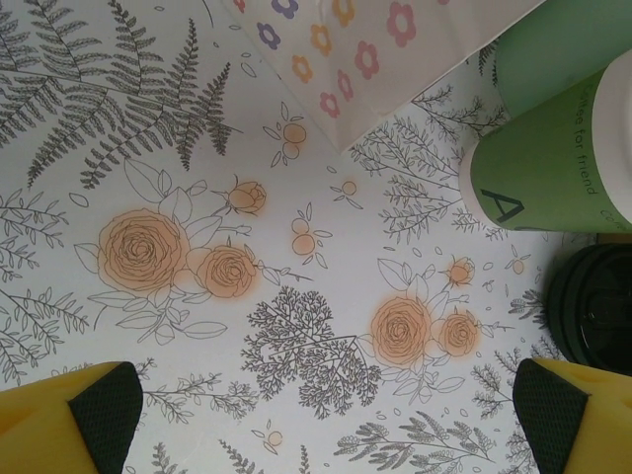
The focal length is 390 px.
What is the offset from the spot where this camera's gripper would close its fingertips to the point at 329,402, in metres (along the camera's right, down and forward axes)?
(0.004, 0.056, 0.116)

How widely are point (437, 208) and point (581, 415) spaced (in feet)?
0.584

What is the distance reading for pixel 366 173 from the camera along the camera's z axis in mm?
225

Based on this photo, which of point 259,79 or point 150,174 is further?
point 259,79

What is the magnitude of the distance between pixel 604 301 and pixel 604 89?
167 millimetres

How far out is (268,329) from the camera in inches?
7.92

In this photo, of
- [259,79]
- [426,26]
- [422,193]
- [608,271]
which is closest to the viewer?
[426,26]

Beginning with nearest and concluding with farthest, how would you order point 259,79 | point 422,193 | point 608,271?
point 259,79 → point 422,193 → point 608,271

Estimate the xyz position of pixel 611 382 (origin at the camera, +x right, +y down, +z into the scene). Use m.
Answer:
(0.058, 0.029, 0.075)

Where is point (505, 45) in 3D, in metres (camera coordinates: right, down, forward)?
(0.124, -0.128, 0.254)

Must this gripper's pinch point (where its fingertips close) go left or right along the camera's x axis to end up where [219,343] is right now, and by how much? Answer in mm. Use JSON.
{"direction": "left", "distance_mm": 52}

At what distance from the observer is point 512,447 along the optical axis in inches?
9.79

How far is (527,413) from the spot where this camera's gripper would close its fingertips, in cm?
4.8

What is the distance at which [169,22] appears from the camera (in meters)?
0.194

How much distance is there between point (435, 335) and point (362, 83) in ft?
0.504

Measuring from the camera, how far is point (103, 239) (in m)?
0.178

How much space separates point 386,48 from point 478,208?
0.132 metres

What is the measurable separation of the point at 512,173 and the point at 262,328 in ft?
0.506

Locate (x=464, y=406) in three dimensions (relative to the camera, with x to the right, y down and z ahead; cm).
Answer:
(9.1, 10.5, 23.8)

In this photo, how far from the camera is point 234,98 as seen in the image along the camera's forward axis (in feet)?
0.665

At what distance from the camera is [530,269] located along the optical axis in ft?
0.861

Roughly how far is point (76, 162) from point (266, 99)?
9.8 centimetres

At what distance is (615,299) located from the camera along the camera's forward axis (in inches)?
10.22

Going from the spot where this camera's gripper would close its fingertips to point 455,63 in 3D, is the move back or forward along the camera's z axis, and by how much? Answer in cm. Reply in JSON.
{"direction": "forward", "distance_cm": 2.7}

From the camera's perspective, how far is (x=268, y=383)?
7.86 inches

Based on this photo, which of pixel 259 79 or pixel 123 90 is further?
pixel 259 79
